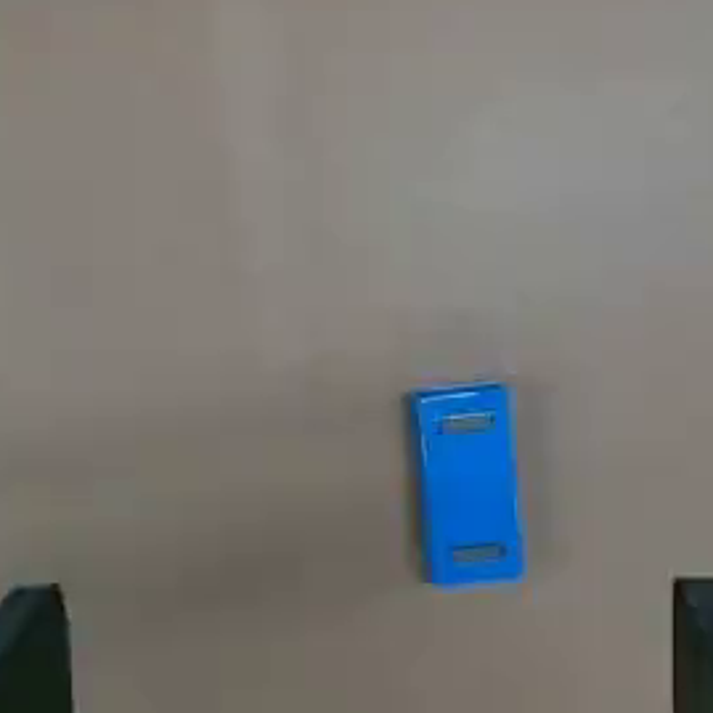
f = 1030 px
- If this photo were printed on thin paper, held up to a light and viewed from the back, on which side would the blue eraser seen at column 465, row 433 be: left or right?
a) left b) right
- a)
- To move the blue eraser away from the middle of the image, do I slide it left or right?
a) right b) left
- a)
